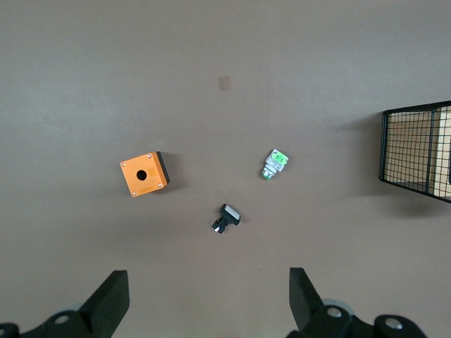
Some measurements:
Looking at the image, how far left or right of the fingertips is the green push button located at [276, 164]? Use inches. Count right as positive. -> +4.5
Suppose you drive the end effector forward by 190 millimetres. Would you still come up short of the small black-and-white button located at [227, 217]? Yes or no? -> yes
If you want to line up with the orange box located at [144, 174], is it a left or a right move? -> left
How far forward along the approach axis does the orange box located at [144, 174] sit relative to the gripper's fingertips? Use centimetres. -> 40.7
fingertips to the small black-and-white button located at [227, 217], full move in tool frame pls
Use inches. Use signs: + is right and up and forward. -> (+0.3, -3.0, +17.2)
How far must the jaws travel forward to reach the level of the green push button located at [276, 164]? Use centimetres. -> 43.2
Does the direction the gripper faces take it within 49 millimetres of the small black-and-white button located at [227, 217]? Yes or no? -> no
